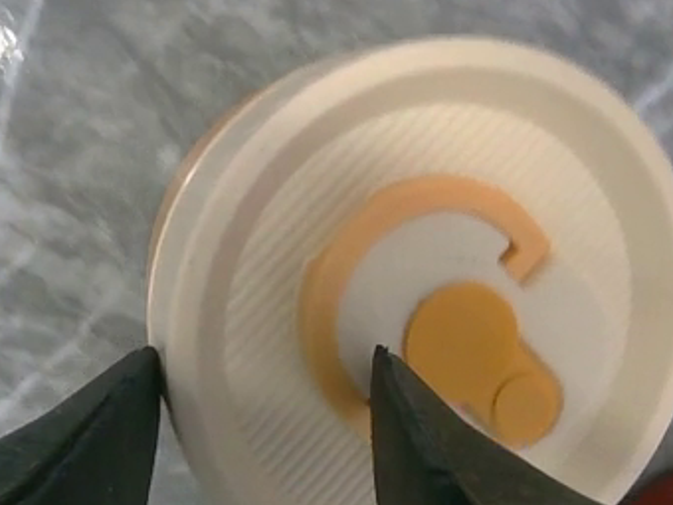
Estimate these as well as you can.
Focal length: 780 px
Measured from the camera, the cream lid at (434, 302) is 15.0 centimeters away.
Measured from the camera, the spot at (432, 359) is 15.2 centimeters away.
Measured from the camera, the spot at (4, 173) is 18.7 centimeters away.
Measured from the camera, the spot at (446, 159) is 15.0 centimeters away.
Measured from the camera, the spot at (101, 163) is 19.3 centimeters away.
